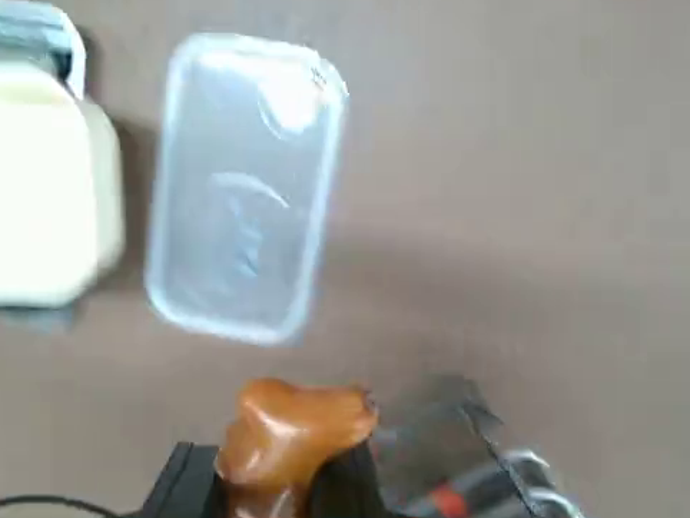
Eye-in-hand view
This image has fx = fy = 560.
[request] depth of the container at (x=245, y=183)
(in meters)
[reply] 0.364 meters
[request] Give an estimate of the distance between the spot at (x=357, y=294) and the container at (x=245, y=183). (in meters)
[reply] 0.104 meters
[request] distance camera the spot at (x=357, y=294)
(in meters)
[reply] 0.376 meters
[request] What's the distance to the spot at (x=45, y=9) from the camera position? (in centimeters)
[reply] 33.9 centimeters
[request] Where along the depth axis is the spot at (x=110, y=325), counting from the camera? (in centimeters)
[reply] 38.7 centimeters
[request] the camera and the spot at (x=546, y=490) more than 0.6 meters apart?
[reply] no
